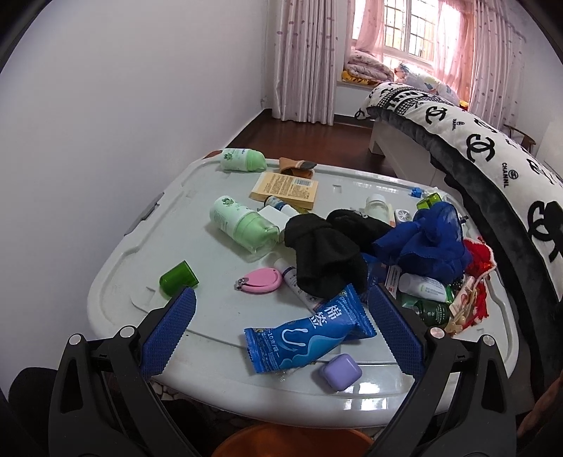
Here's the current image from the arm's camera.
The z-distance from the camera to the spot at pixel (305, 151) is one hundred forty-four centimetres.
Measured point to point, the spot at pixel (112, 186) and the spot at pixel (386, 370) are sixty-eight centimetres apart.
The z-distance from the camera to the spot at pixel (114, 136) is forty centimetres.
